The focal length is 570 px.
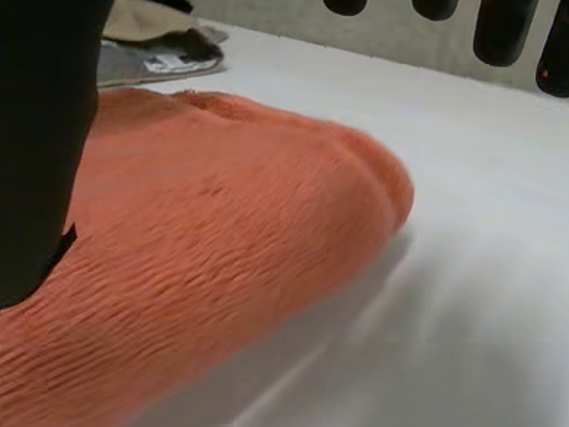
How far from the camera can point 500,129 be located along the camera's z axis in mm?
476

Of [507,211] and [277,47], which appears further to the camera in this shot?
[277,47]

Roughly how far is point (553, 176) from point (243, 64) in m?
0.328

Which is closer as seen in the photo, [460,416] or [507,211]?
[460,416]

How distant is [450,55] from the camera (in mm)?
650

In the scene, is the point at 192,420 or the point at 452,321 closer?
the point at 192,420

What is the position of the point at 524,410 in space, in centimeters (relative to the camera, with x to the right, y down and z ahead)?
(8.5, 6.9, 19.5)

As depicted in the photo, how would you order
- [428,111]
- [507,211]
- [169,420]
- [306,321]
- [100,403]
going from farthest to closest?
[428,111] → [507,211] → [306,321] → [169,420] → [100,403]

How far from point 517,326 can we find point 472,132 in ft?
0.842

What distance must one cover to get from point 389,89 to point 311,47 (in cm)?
19.1

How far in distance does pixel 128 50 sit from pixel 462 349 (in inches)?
15.93

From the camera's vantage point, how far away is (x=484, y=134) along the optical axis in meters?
0.459

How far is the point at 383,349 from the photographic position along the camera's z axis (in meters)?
0.219

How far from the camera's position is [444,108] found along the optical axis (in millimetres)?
521

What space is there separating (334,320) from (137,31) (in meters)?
0.401

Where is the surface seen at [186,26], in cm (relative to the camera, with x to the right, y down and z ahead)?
(-9.1, -17.5, 54.6)

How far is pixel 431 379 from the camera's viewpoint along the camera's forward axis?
0.206 metres

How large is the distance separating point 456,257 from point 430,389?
0.096 m

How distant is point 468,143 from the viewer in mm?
435

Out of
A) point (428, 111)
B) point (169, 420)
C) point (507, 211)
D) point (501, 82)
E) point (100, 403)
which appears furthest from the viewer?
point (501, 82)

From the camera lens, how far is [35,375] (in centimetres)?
14.5

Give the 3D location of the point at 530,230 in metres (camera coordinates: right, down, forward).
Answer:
(0.139, 0.009, 0.314)

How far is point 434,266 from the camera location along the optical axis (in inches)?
10.74
